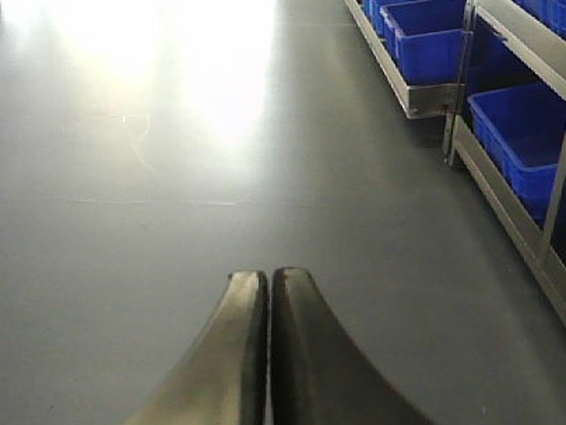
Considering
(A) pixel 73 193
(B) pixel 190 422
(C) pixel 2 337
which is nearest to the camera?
(B) pixel 190 422

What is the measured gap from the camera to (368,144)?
2265mm

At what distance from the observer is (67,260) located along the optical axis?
1772 mm

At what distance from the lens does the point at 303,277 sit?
11.3cm

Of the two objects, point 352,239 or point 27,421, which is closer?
point 27,421

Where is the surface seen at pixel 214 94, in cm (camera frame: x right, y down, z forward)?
(-26.7, -45.9, 264.9)

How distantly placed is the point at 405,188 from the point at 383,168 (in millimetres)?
132

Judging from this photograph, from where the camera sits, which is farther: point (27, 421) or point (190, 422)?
point (27, 421)

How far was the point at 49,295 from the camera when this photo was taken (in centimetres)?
165.8

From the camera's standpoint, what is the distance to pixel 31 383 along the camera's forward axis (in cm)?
141.9

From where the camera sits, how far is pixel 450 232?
183.1cm

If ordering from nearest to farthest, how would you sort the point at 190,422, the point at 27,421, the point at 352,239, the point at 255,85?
1. the point at 190,422
2. the point at 27,421
3. the point at 352,239
4. the point at 255,85

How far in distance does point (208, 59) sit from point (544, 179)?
1.775 m

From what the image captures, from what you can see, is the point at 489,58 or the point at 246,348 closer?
the point at 246,348

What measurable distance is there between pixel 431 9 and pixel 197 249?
1226mm

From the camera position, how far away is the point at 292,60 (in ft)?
9.653

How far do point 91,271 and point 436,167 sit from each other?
1.070 metres

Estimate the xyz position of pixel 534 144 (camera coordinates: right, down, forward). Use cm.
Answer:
(65.1, -17.7, 180.6)

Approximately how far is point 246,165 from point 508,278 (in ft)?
2.829

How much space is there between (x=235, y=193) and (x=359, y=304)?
0.588m

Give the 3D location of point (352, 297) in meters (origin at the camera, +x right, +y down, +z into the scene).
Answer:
(0.160, 0.193, 1.618)

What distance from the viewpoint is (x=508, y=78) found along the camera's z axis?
206.7 cm

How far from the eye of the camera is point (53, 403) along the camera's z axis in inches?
54.31
